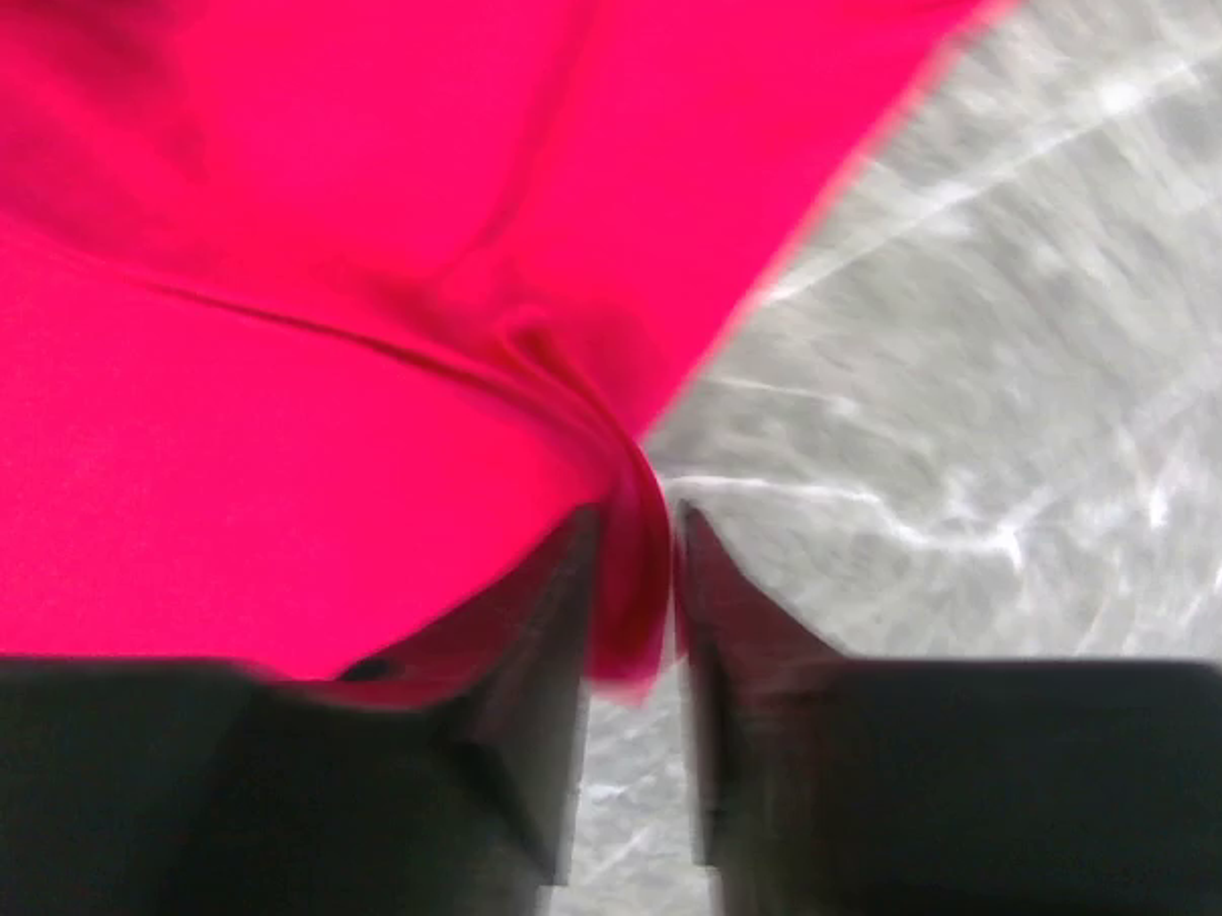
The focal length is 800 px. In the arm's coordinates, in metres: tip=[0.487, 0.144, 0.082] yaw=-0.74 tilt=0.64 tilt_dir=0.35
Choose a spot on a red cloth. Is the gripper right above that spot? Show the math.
Red cloth: pixel (379, 227)
Spot straight below the gripper: (573, 435)
Gap right in the image ≈ -0.041 m
Gap up in the image ≈ 0.052 m
Image right, in the arm's axes = (cos(yaw), sin(yaw)) = (cos(-0.74), sin(-0.74)) = (0.738, -0.674)
Image up, in the arm's axes = (-sin(yaw), cos(yaw)) = (0.674, 0.738)
Move = gap right · image right + gap up · image up = -0.041 · (0.738, -0.674) + 0.052 · (0.674, 0.738) = (0.005, 0.066) m
Target = tip + move = (0.487, 0.144) + (0.005, 0.066) = (0.492, 0.210) m
Distance to move = √(0.005² + 0.066²) = 0.066 m
Lined up (within 0.02 m)? 0.066 ≥ 0.02, so no
